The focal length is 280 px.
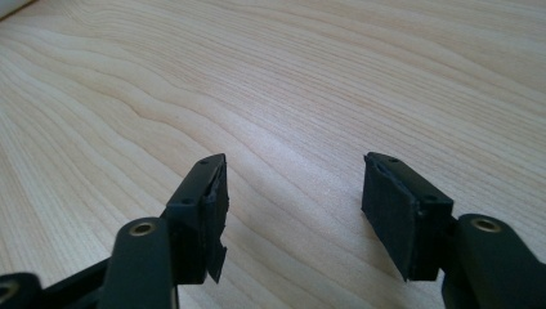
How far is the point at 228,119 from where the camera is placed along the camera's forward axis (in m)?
0.150

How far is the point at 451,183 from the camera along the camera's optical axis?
11.1cm

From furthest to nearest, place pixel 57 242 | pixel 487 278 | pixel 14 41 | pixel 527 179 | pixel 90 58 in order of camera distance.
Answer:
pixel 14 41, pixel 90 58, pixel 57 242, pixel 527 179, pixel 487 278

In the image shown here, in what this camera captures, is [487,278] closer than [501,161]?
Yes

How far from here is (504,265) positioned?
0.052 metres

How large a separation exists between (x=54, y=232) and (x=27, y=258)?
0.014m

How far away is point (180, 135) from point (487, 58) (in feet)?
0.536

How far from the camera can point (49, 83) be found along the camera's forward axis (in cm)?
20.2

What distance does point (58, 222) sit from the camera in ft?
0.438

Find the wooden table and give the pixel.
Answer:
(290, 83)

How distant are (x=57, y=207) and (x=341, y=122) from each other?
0.147 meters

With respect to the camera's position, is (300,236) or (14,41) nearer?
(300,236)

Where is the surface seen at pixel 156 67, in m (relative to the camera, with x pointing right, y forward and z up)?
(-0.078, 0.187, 0.058)

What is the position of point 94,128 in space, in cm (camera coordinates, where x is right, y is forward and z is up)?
(-10.6, 16.5, 1.6)

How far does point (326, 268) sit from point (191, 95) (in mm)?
120

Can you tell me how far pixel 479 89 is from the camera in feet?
0.435

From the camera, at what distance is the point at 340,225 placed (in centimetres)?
10.9

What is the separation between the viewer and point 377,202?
0.084 metres
